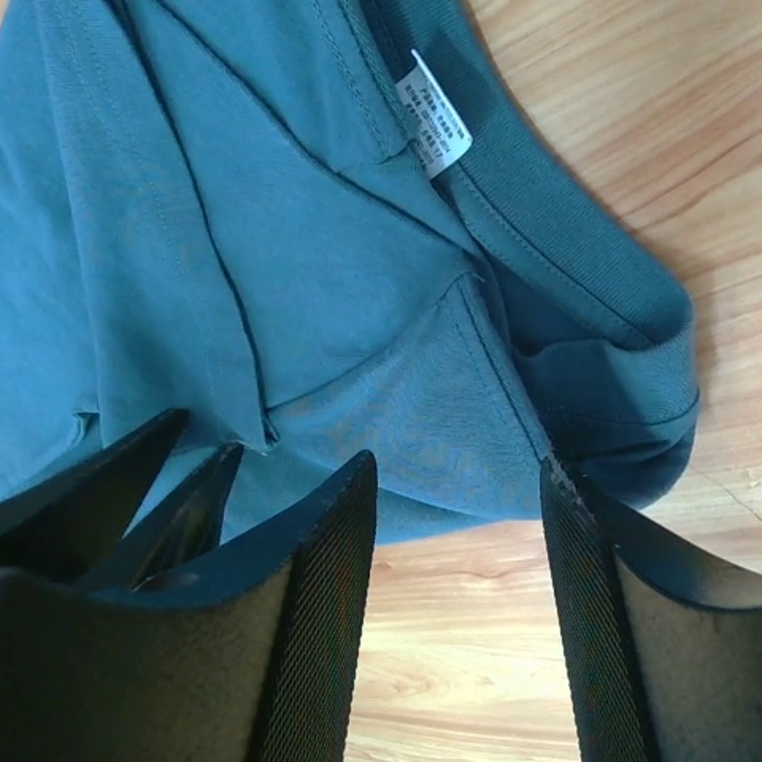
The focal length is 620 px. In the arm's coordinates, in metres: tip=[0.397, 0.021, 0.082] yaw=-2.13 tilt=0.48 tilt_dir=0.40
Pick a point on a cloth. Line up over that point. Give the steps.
Cloth: pixel (208, 226)
Spot straight below the gripper: (508, 387)
Offset right in the picture ≈ -0.116 m
Offset up in the picture ≈ 0.027 m
Picture right, in the arm's axes = (cos(yaw), sin(yaw)) = (cos(-2.13), sin(-2.13)) = (-0.531, -0.848)
Picture up, in the arm's axes = (-sin(yaw), cos(yaw)) = (0.848, -0.531)
Move = offset right × picture right + offset up × picture up = -0.116 × (-0.531, -0.848) + 0.027 × (0.848, -0.531) = (0.084, 0.084) m
Goal = tip + move = (0.397, 0.021) + (0.084, 0.084) = (0.481, 0.105) m
Length of the move = √(0.084² + 0.084²) = 0.119 m
Lined up already (within 0.02 m)? 0.119 ≥ 0.02, so no
